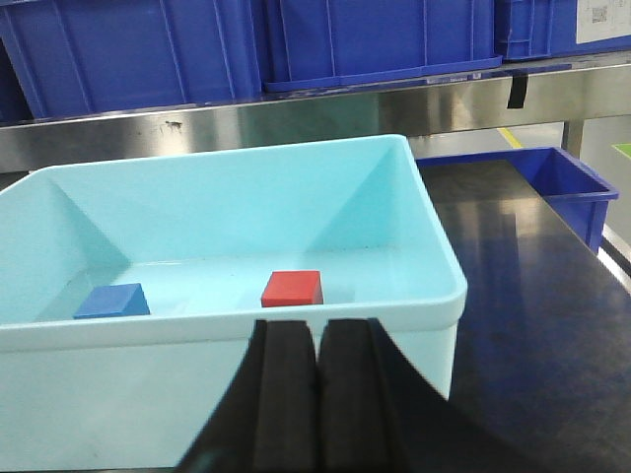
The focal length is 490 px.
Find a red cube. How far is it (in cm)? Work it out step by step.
Location: (293, 289)
Edge pixels: (265, 289), (321, 286)
Size in pixels = sqrt((321 - 265)**2 + (289 - 286)**2) = 56 px
True size ~ 3.8 cm
Distance from the camera = focal length * true size / size in pixels = 490 * 3.8 / 56 = 33.2 cm
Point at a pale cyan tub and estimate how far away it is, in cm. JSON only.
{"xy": [100, 393], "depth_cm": 22.6}
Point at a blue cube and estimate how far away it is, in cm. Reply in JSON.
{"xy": [111, 301], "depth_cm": 33.7}
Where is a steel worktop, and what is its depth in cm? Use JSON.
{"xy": [532, 325], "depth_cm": 32.2}
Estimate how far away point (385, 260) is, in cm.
40.3
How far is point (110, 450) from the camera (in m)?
0.242
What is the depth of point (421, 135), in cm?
58.9
